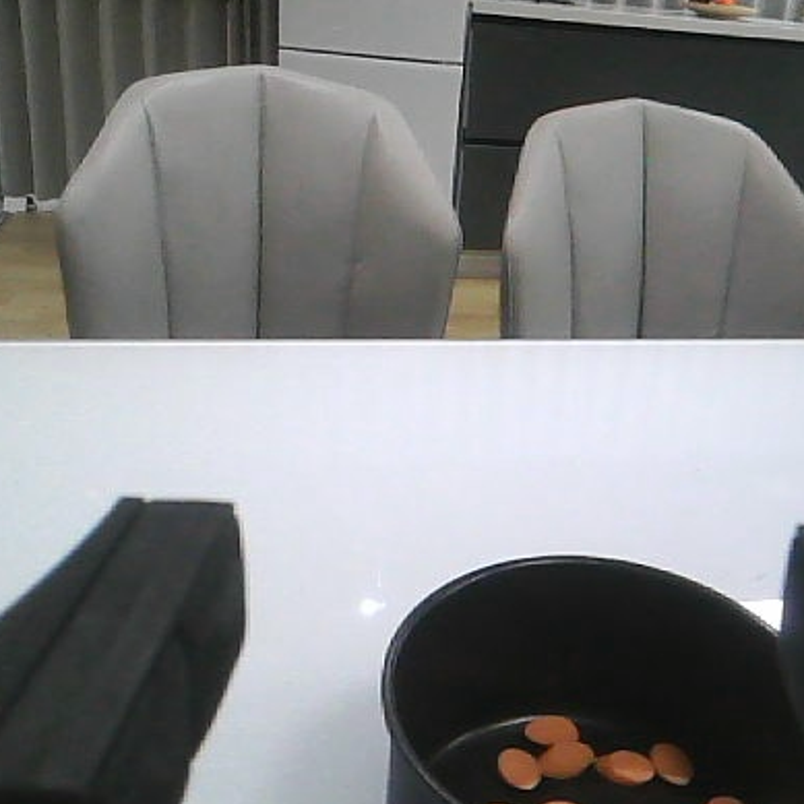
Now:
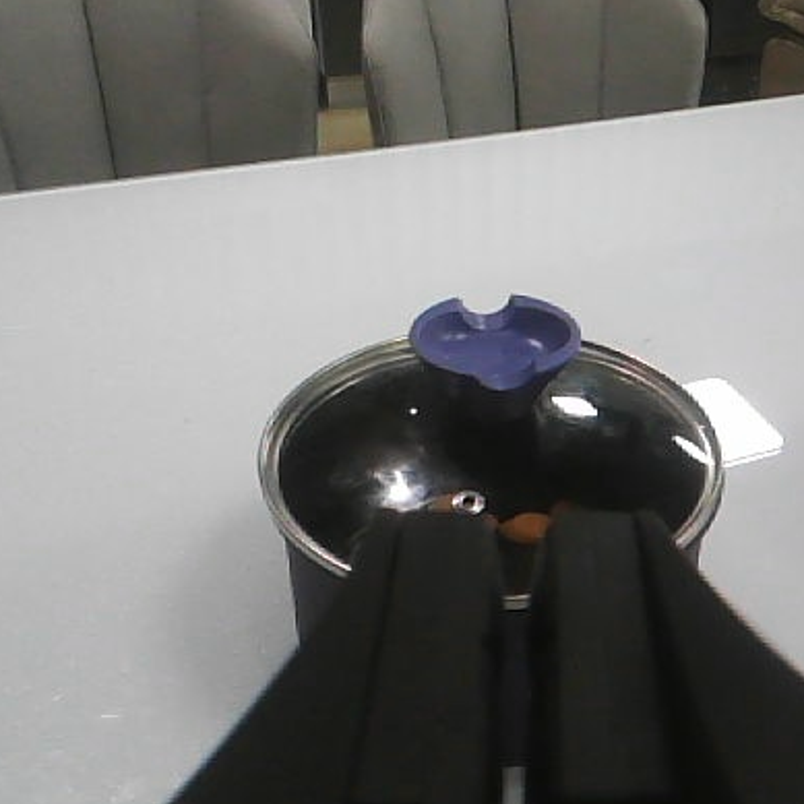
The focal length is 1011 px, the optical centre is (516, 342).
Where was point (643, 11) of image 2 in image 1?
[776, 235]
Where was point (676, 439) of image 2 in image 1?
hidden
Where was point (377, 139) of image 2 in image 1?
[504, 325]
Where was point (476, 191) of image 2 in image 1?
[598, 395]
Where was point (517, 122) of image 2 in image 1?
[640, 326]
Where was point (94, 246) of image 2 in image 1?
[236, 403]
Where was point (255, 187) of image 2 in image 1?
[390, 363]
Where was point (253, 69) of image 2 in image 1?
[400, 247]
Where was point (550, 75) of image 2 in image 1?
[677, 283]
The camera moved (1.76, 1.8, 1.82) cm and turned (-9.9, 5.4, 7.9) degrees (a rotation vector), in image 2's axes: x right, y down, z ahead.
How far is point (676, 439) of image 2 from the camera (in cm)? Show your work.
Same point in image 1: hidden, so can't triangulate
Estimated depth ≈ 39.9 cm
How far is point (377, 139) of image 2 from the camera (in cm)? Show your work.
Same point in image 1: (504, 325)
Lens distortion: small
Without the rotation = (504, 325) rotated by (9.9, -5.4, -7.9) degrees = (393, 156)
Parallax in y = 156 − 139 = 17 px
Pixels from centre = 156 − 342 = -186 px
Depth = (focal length × move down − pixels from centre × move ahead) / parallax = (1011 × 1.8 − (-186) × 1.82) / 17 = (1819.8 − (-338.52)) / 17 = 2158.32 / 17 = 127.0 cm
